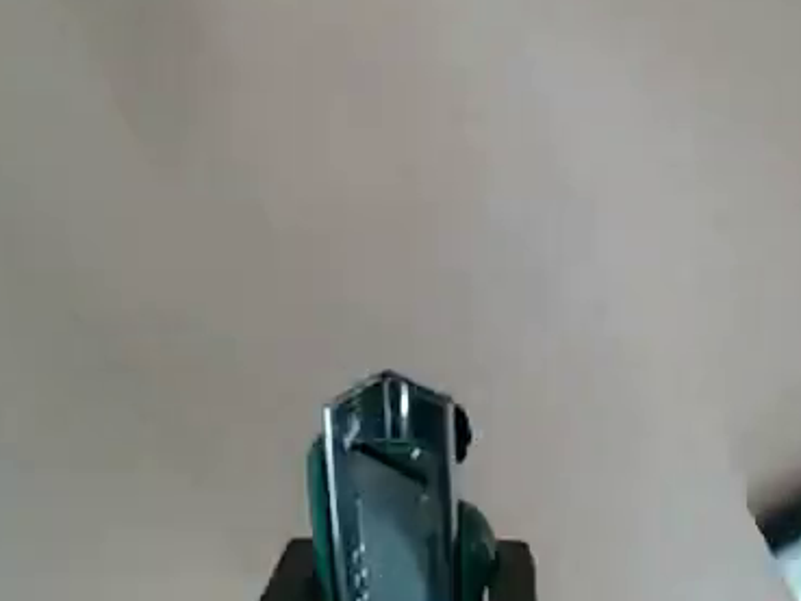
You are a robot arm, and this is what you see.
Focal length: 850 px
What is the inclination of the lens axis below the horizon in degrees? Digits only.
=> 57
